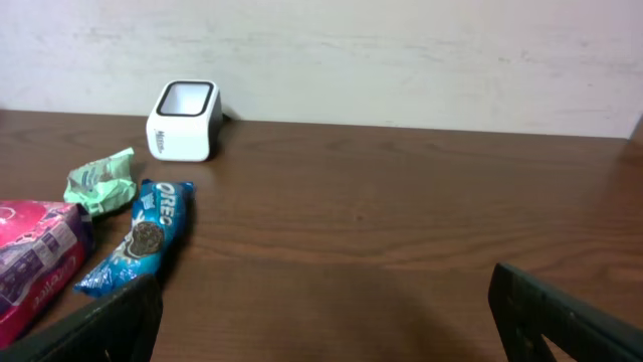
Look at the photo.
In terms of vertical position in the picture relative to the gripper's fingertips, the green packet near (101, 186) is further up.
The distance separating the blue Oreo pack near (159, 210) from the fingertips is 26.4 centimeters.
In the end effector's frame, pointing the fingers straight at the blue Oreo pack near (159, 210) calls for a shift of 15.4 centimeters to the left and 8.5 centimeters down.
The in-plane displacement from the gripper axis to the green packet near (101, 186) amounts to 23.9 centimeters to the left and 8.3 centimeters down.
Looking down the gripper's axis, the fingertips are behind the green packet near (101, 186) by 24.6 centimeters.
